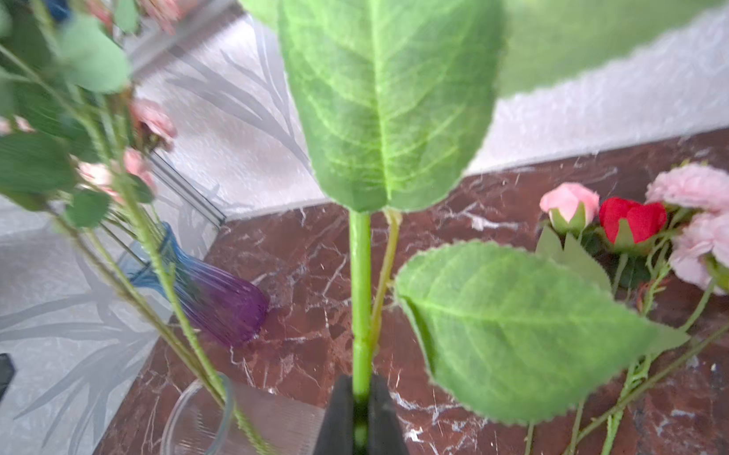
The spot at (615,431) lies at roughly 27.4 centimetres from the camera.
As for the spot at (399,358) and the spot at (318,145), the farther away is the spot at (399,358).
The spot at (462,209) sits 49.3 centimetres from the camera.
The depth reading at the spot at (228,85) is 53.7 centimetres.
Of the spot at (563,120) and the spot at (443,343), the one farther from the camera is the spot at (563,120).
